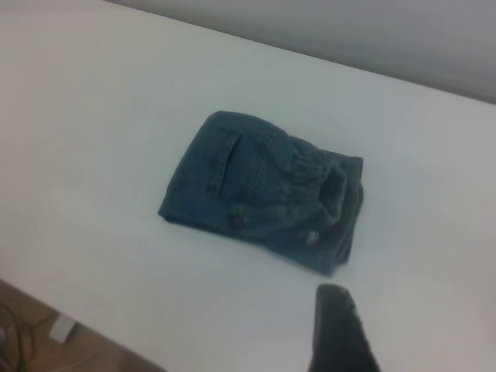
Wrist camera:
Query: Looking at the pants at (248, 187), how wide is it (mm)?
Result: About 163 millimetres, judging by the image.
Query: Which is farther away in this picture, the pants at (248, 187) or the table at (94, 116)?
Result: The table, it's more distant.
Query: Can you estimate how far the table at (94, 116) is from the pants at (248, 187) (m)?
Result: About 0.334 metres, straight-line.
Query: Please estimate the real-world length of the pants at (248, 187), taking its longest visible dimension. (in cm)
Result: I'd guess 26.8 centimetres.
